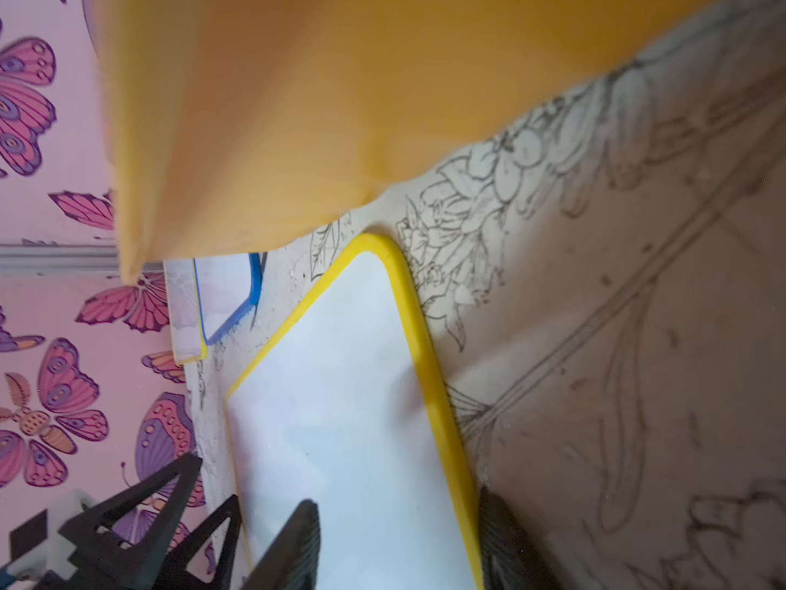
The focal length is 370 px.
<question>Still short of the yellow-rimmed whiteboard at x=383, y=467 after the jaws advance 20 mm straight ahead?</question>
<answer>Yes</answer>
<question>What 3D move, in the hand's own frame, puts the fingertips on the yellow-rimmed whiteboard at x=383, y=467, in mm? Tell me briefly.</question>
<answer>Go 6 mm left, 21 mm down and 35 mm forward.</answer>
